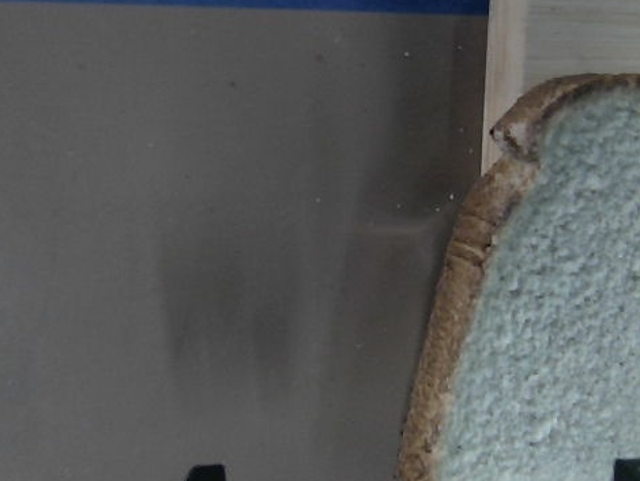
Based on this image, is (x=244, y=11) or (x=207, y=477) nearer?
(x=207, y=477)

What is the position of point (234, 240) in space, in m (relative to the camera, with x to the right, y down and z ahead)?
(-0.023, 0.000, 0.173)

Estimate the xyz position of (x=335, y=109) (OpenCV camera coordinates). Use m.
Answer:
(0.004, -0.036, 0.174)

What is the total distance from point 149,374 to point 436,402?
0.08 m

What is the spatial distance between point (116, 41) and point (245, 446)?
117mm

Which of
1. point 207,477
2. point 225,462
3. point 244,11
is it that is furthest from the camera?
point 225,462

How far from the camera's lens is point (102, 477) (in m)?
0.18

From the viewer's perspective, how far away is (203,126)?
164 millimetres

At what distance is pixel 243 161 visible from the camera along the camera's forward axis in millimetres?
169

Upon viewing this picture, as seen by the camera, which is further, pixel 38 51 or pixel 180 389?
pixel 180 389

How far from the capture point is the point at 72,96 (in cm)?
15.3

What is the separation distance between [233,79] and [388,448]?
12.6 centimetres

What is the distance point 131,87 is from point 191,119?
16 mm

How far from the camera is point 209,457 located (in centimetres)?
18.6

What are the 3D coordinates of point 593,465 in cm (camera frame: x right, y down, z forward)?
(8.9, 7.3, 19.8)

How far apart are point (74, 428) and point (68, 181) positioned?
0.07m

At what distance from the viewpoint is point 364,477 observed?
206 millimetres

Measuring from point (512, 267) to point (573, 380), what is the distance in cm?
4.7

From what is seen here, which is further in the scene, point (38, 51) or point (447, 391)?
point (447, 391)

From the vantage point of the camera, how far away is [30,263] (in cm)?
15.9

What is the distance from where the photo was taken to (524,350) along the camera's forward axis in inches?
7.12

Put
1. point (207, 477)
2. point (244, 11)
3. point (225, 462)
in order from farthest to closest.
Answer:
point (225, 462) → point (244, 11) → point (207, 477)

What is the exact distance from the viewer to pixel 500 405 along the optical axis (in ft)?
0.60
